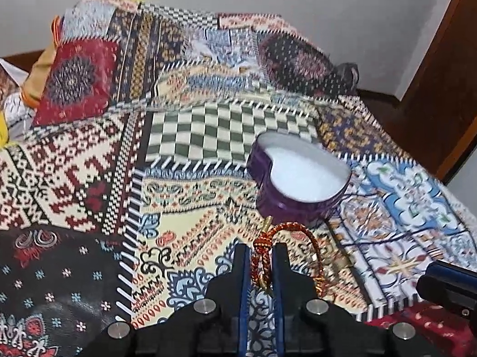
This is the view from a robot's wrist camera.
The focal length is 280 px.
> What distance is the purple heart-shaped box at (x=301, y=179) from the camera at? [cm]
25.0cm
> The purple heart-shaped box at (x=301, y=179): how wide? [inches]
3.7in
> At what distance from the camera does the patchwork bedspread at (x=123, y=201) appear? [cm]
21.8cm
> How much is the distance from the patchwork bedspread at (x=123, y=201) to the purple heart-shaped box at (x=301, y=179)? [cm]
15.7cm
